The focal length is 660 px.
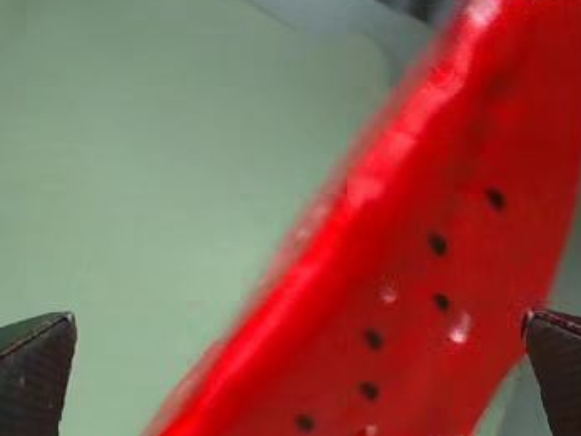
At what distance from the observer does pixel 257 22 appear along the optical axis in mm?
207

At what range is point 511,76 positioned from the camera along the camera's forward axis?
0.103 meters

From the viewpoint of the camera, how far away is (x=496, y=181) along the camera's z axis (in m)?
0.109

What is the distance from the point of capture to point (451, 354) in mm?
114

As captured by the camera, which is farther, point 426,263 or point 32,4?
point 32,4

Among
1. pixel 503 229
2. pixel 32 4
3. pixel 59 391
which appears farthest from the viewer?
pixel 32 4

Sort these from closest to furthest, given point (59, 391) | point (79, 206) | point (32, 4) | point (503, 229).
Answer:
point (59, 391) < point (503, 229) < point (79, 206) < point (32, 4)

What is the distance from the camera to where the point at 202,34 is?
0.209 metres

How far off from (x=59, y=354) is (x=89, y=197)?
0.105 metres

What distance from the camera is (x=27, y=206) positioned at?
193mm

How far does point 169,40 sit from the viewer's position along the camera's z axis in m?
0.210

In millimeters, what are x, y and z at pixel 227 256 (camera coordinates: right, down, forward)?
(-17, 10, 174)

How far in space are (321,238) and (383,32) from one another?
12.1 centimetres

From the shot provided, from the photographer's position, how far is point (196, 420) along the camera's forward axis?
84 mm

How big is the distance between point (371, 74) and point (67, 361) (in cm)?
12.6

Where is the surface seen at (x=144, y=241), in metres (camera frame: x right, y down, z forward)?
(-0.041, 0.007, 0.181)

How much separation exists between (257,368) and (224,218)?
95 millimetres

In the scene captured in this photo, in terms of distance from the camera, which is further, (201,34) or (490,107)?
(201,34)

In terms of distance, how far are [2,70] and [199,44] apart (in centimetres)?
6.9

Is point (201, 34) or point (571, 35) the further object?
point (201, 34)

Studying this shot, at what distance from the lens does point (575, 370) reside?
3.50 inches

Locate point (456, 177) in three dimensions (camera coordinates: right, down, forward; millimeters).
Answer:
(25, -6, 102)

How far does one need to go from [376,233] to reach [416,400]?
34mm
